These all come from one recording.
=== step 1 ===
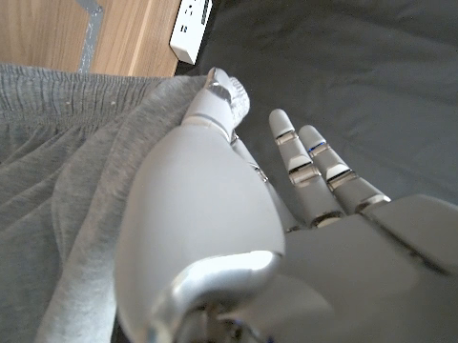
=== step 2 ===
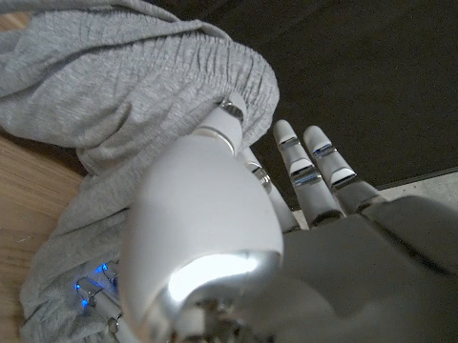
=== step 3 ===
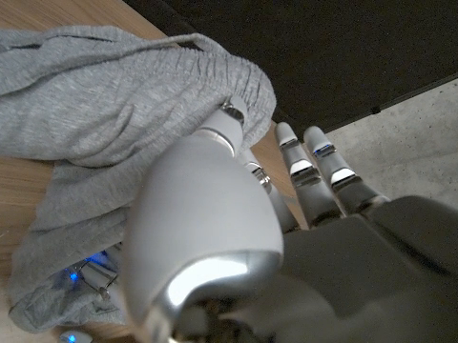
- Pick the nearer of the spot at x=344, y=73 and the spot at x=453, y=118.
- Looks like the spot at x=344, y=73.
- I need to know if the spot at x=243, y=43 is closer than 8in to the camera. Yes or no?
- no
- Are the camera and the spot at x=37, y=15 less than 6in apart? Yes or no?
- no
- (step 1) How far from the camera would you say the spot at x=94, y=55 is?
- The spot at x=94, y=55 sits about 11.9in away.
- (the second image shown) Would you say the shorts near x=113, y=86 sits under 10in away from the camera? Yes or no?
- yes
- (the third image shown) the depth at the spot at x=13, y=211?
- It's 7.9in away.
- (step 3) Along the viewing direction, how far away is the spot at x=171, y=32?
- Somewhere near 16.4in.
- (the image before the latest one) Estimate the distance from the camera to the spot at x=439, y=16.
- It's about 13.8in away.
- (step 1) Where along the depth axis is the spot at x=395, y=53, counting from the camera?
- It's about 18.3in away.
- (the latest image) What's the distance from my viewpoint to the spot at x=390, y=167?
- Maybe 32.8in.
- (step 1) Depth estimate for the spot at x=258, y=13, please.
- Around 20.2in.
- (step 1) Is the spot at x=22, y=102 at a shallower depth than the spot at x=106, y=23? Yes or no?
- yes
